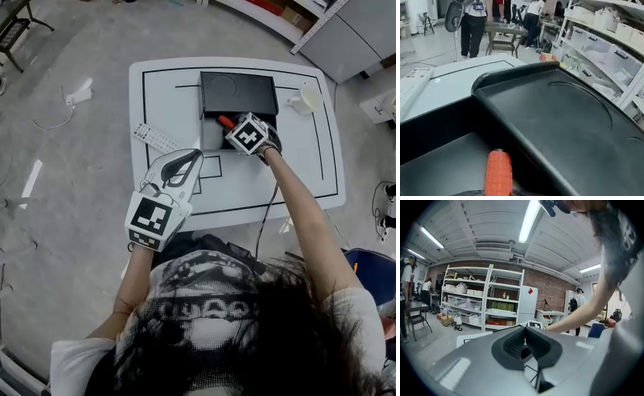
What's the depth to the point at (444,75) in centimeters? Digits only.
25

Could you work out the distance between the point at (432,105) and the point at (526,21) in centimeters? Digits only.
388

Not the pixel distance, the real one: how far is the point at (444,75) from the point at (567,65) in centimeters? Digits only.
234

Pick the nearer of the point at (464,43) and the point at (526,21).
point at (464,43)

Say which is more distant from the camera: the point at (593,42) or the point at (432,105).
point at (593,42)

